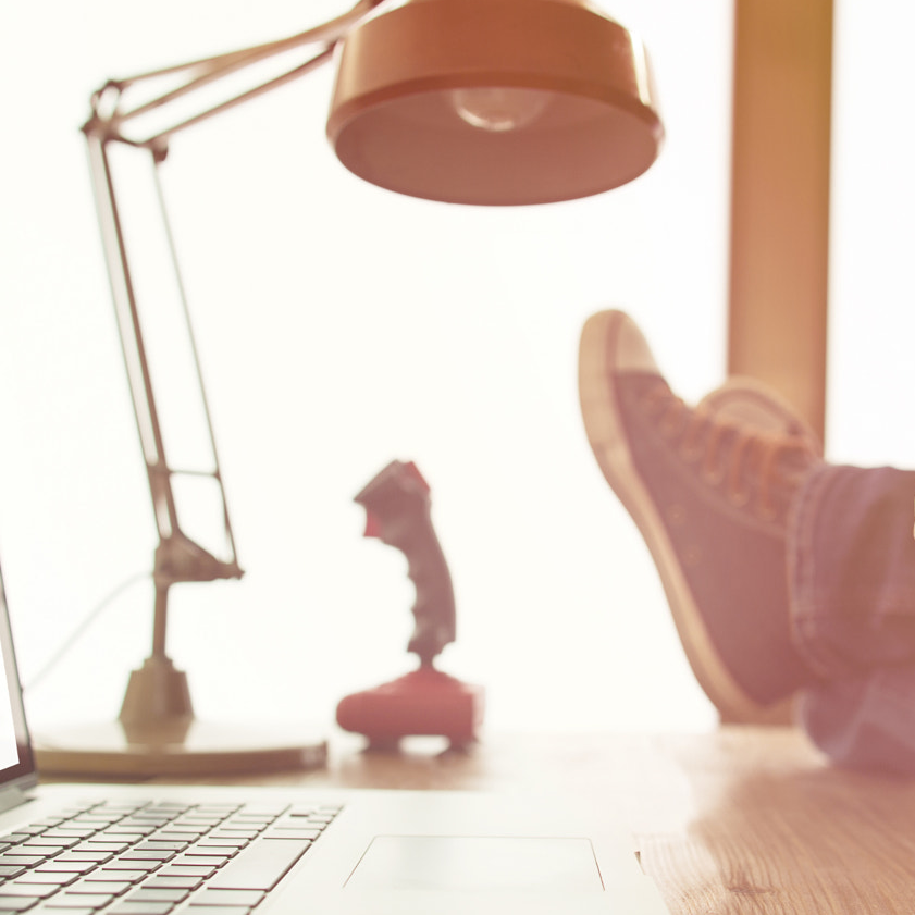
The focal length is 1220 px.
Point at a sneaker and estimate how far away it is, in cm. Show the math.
Pixel: (705, 508)
Opposite edges: (621, 312), (786, 721)
Span in the image = √((786 − 621)² + (721 − 312)²) = 441 px
Physical span ≈ 28.6 cm
Distance = focal length × physical span / span in the image = 1220 × 28.6 / 441 = 79.1 cm
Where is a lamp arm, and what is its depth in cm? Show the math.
Pixel: (124, 292)
Opposite edges: (150, 666), (205, 58)
Span in the image = √((205 − 150)² + (666 − 58)²) = 610 px
Physical span ≈ 31.7 cm
Distance = focal length × physical span / span in the image = 1220 × 31.7 / 610 = 63.4 cm
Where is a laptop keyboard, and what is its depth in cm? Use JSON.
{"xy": [86, 885], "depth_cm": 30.9}
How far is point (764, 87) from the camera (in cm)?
109.6
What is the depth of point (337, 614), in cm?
97.8
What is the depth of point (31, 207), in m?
0.985
